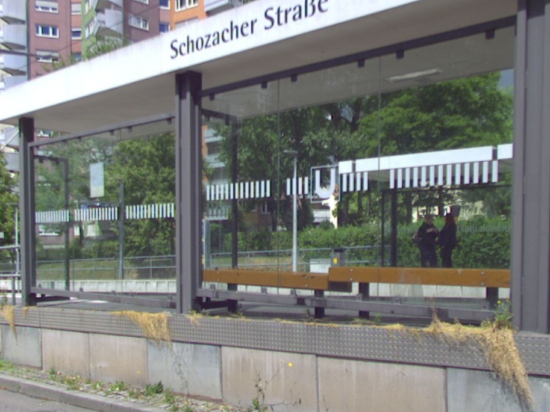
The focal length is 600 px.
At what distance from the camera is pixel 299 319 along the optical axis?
562 cm

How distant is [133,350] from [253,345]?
1.90 metres

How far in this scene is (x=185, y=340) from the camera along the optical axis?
6.23 metres

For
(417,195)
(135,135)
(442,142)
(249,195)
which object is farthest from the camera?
(417,195)

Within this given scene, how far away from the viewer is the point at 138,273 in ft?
128

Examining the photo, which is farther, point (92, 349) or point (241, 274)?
point (92, 349)

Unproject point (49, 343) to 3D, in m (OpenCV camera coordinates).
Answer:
(-3.11, 1.84, 8.09)

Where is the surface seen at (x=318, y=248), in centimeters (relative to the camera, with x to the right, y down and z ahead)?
(218, 211, 2995)

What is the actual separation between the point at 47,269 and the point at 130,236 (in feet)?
55.7

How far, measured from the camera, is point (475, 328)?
4.35 meters

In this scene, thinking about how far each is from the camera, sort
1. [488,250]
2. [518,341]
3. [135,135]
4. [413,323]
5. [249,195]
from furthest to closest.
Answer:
[488,250], [135,135], [249,195], [413,323], [518,341]

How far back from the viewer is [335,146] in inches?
1336

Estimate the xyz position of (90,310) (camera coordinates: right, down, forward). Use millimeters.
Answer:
(-2379, 1306, 7565)

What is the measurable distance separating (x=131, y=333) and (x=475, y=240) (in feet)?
68.3

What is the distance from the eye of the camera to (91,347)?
732 cm

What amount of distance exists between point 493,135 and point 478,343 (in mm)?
31559

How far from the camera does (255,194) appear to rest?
5907 mm

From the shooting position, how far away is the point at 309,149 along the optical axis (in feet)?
118

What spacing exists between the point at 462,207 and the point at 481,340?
40.8ft

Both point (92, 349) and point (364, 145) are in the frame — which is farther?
point (364, 145)

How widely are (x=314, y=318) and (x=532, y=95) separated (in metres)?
2.55

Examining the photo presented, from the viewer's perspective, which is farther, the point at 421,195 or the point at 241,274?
the point at 421,195

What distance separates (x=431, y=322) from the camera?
494 cm
